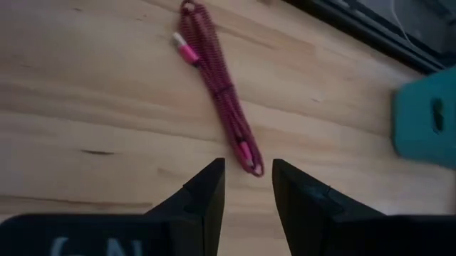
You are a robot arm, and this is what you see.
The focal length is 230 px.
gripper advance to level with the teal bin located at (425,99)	22.3cm
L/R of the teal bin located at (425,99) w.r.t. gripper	right
